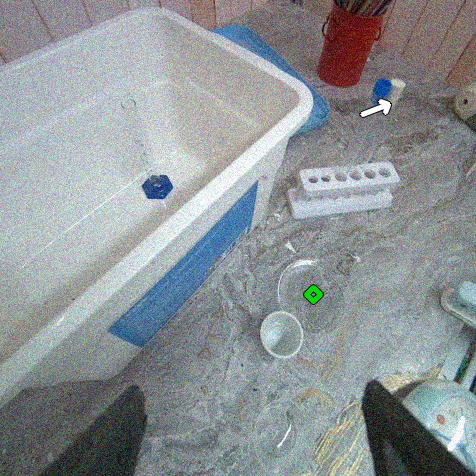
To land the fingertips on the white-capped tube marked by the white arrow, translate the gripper 149 mm right, 86 mm up and 253 mm forward.
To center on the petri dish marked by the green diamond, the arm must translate right.
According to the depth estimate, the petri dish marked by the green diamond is 339 mm from the camera.
